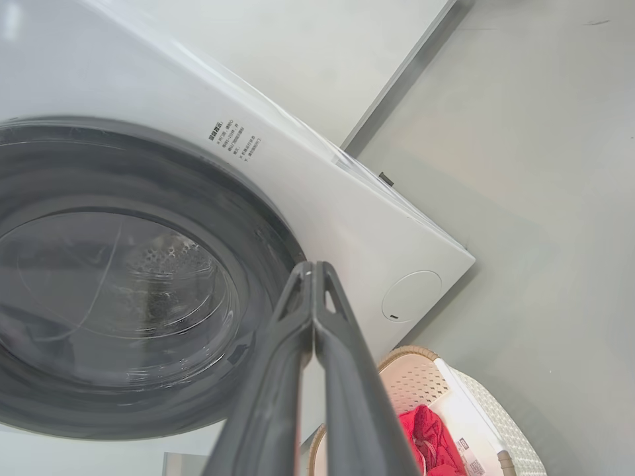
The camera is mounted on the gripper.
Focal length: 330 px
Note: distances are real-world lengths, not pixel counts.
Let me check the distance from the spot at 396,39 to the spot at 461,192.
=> 510mm.
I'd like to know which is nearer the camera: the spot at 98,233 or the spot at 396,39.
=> The spot at 98,233.
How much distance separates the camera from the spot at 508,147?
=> 629mm.
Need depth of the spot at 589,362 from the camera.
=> 371mm.
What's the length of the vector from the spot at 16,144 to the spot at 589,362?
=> 659mm.
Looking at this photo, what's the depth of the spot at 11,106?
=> 306mm.
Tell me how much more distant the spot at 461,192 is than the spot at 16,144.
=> 385mm.
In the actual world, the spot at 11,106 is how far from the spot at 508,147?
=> 736mm.
